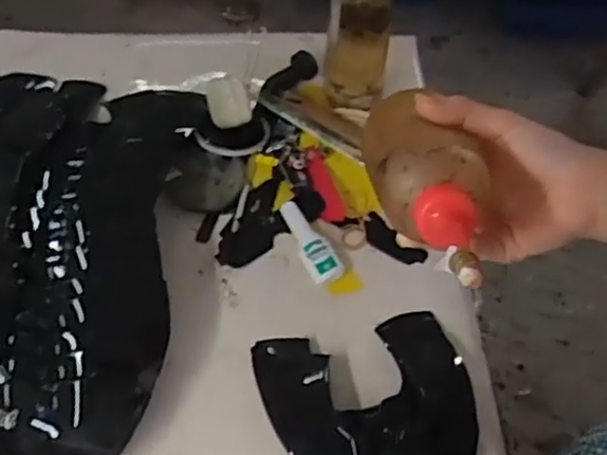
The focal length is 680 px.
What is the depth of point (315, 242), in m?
0.662
